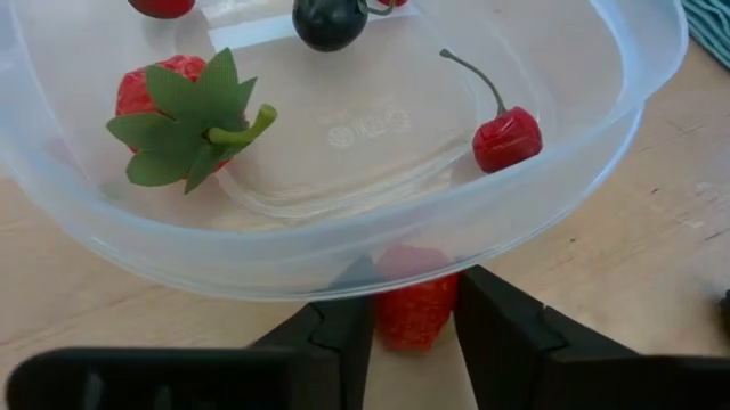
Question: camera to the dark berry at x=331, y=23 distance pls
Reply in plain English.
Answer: The dark berry at x=331, y=23 appears at a camera distance of 118 mm.

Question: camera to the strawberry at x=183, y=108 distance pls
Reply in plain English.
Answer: The strawberry at x=183, y=108 appears at a camera distance of 83 mm.

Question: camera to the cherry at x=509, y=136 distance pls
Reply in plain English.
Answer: The cherry at x=509, y=136 appears at a camera distance of 113 mm.

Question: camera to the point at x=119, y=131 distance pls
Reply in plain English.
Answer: The point at x=119, y=131 appears at a camera distance of 81 mm.

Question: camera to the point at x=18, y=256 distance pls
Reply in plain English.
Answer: The point at x=18, y=256 appears at a camera distance of 95 mm.

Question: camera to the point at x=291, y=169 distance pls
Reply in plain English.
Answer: The point at x=291, y=169 appears at a camera distance of 112 mm.

